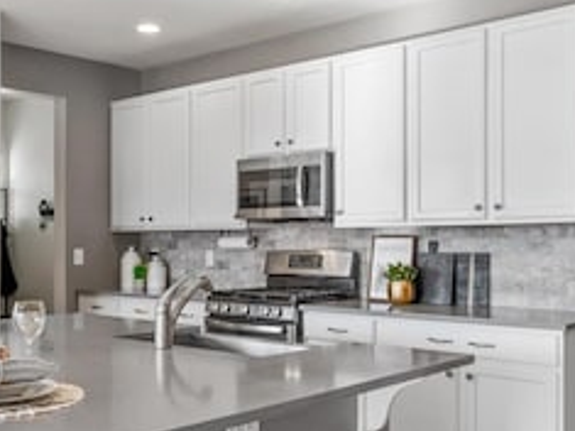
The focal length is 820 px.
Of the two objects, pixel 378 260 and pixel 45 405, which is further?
pixel 378 260

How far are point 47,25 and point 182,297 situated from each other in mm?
3170

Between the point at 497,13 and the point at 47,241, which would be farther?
the point at 47,241

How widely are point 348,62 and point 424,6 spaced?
533 millimetres

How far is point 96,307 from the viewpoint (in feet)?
18.6

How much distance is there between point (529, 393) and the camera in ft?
12.0

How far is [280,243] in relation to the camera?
17.9ft

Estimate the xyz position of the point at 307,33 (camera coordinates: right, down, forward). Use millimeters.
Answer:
(118, -1170, 5320)

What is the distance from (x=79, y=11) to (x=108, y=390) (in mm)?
3461

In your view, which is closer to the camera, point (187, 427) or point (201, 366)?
point (187, 427)

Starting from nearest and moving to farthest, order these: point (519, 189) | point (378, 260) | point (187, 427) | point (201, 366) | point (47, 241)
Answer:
point (187, 427)
point (201, 366)
point (519, 189)
point (378, 260)
point (47, 241)

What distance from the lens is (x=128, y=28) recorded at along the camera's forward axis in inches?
205

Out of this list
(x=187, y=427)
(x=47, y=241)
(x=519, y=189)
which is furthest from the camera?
(x=47, y=241)

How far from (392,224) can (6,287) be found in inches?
128

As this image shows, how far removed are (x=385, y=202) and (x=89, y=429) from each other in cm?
317

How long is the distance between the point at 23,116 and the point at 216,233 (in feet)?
6.59

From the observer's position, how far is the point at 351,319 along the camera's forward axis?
420 cm

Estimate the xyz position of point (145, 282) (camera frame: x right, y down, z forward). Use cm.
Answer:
(-106, 50, 600)

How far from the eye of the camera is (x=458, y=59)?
422cm

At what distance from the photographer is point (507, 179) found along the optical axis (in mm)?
4063

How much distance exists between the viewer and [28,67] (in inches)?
221

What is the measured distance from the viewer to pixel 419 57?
4366 mm

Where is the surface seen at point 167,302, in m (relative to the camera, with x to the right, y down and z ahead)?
(-0.38, 0.27, 2.54)
